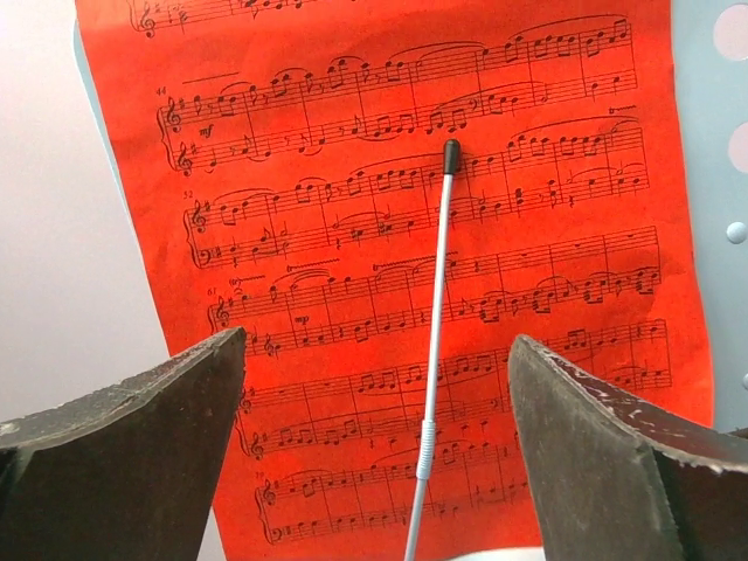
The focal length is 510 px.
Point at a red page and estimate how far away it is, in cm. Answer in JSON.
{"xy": [285, 105], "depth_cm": 19.1}
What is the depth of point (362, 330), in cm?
20.2
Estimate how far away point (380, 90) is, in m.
0.188
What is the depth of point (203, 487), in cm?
11.9
